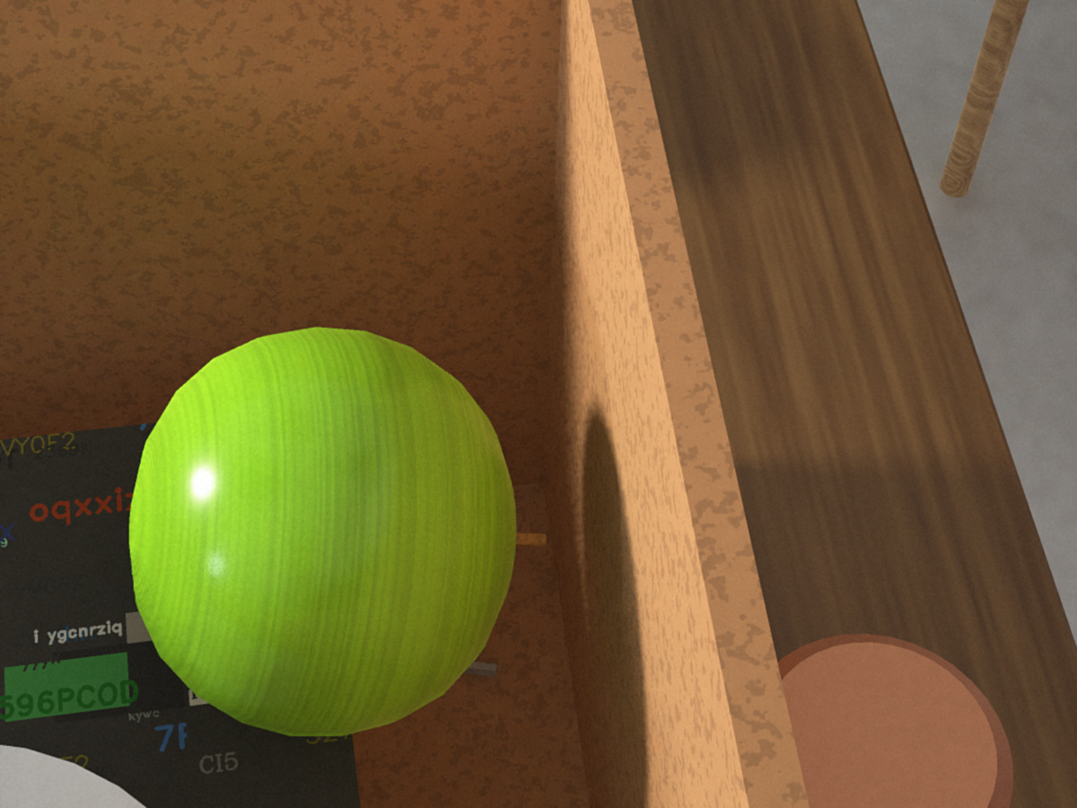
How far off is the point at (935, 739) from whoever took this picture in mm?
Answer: Its depth is about 339 millimetres.
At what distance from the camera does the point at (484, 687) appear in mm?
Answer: The depth is 487 millimetres.
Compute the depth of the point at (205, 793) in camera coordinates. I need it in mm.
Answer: Looks like 378 millimetres.
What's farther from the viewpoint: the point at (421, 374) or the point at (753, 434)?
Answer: The point at (753, 434).
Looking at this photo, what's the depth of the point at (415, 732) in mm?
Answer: It's 479 millimetres away.
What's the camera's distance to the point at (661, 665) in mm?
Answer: It's 310 millimetres away.
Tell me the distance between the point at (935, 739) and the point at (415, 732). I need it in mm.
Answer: Estimated: 180 millimetres.
